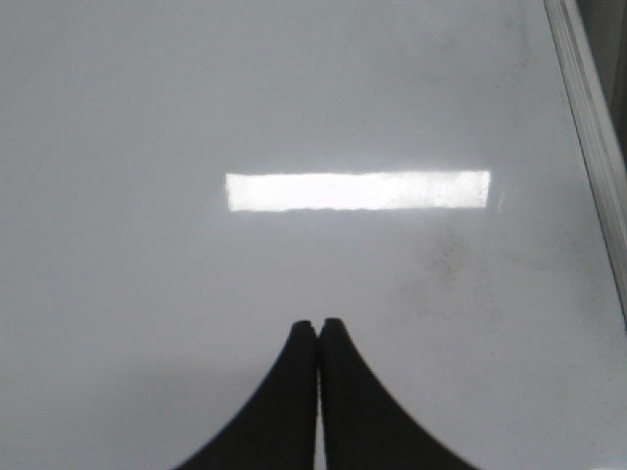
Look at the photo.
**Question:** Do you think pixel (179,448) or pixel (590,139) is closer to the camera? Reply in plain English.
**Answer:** Checking pixel (179,448) against pixel (590,139), the one with less depth is pixel (179,448).

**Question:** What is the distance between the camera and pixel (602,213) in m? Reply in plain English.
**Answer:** From the viewpoint of this photo, pixel (602,213) is 0.257 m away.

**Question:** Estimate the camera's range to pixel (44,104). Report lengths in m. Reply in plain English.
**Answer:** From the look of it, pixel (44,104) is 0.295 m from the camera.

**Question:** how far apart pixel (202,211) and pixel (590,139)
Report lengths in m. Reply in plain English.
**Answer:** The distance separating pixel (202,211) and pixel (590,139) is roughly 0.223 m.

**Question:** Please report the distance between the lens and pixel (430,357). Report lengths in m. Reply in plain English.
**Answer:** Pixel (430,357) sits 0.230 m from the camera.

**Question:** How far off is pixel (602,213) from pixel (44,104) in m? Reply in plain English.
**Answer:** The Euclidean distance from pixel (44,104) to pixel (602,213) measures 0.327 m.

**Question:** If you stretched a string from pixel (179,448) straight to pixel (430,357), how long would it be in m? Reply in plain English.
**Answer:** The real-world distance between pixel (179,448) and pixel (430,357) is approximately 0.122 m.

